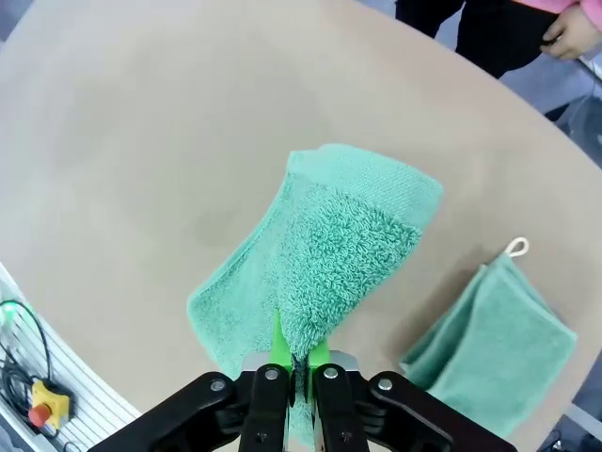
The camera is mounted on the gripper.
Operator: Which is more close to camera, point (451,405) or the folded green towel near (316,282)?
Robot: The folded green towel near (316,282)
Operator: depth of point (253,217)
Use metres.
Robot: About 0.361 metres
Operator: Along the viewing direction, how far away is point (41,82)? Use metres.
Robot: About 0.409 metres
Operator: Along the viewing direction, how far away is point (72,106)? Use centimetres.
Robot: About 39.6 centimetres
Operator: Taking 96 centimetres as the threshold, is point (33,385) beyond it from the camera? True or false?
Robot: False
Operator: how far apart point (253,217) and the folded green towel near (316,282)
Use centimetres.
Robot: About 24.0 centimetres
